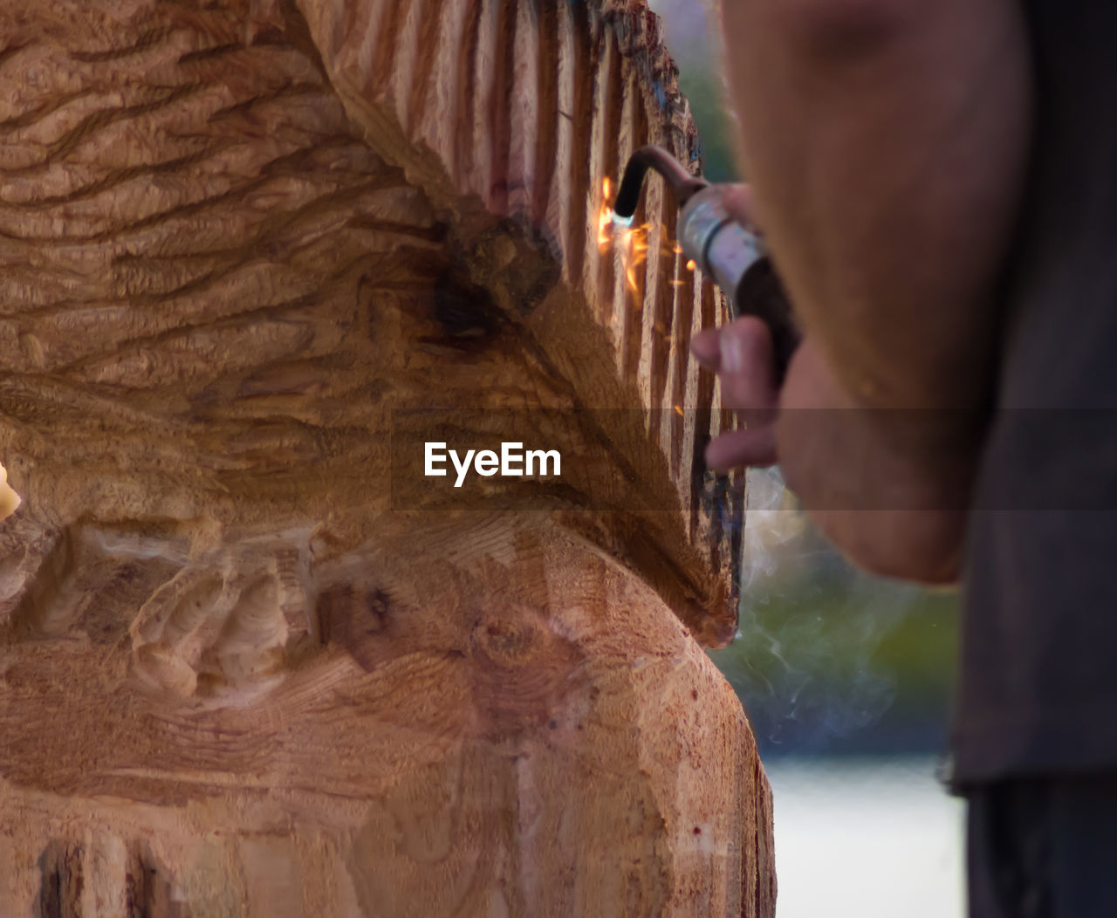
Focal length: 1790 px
[request] Find the real distance, not the image one, between the torch handle at x=768, y=310 and the torch nozzle at x=661, y=167. (in centimeters) Answer in JSON.
[reply] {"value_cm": 16.4}
[request] The torch handle at x=768, y=310 — depth in centimeters? Answer in JSON.
[reply] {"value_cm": 69.4}
[request] How much distance separates the camera from the torch nozzle at x=661, y=167 in centimeters? Answer in JSON.
[reply] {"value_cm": 83.4}
